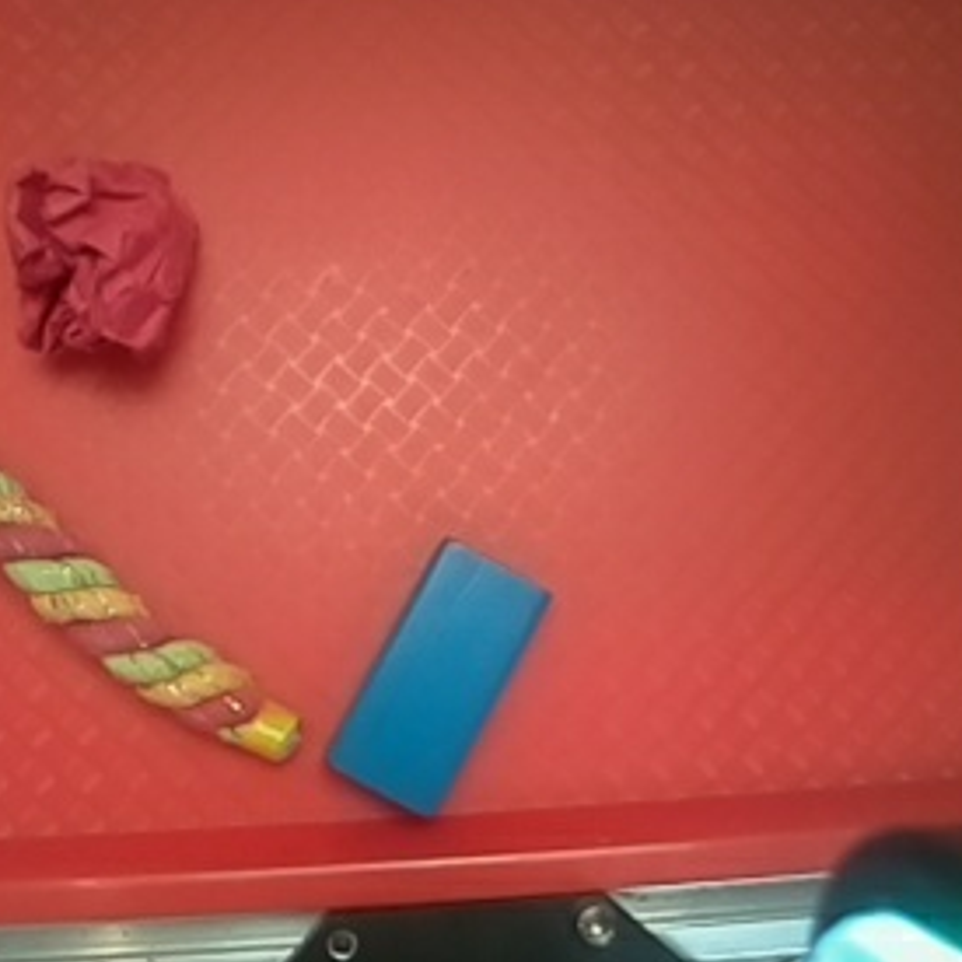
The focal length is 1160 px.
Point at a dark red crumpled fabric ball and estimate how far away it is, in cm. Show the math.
Position in the image: (110, 260)
Edges: (15, 262), (194, 262)
Apparent size = 194 − 15 = 179 px
Real size ≈ 4.0 cm
Distance = focal length × real size / apparent size = 1160 × 4.0 / 179 = 25.9 cm
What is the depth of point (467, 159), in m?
0.29
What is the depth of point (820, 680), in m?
0.29
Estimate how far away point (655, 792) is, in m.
0.28
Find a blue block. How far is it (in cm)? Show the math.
Position in the image: (439, 676)
Edges: (377, 794), (502, 563)
Apparent size = √((502 − 377)² + (794 − 563)²) = 263 px
Real size ≈ 6.1 cm
Distance = focal length × real size / apparent size = 1160 × 6.1 / 263 = 26.9 cm
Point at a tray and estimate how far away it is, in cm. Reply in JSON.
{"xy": [736, 264], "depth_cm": 29.4}
